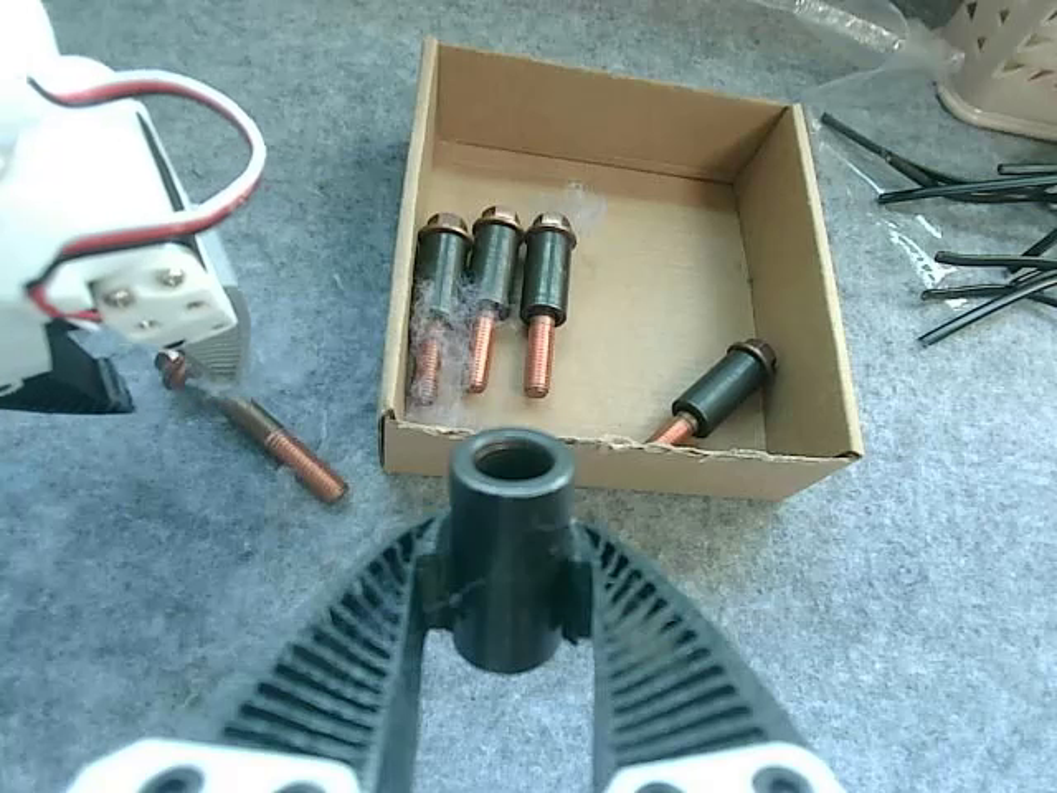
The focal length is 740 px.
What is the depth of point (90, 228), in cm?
12.3
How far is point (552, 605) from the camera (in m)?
0.12
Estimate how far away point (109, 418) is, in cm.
24.3
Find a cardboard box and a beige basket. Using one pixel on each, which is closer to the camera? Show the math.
Cardboard box: at (706, 255), depth: about 32.4 cm
Beige basket: at (1003, 90), depth: about 38.4 cm
Depths: 32.4 < 38.4
Closer: cardboard box
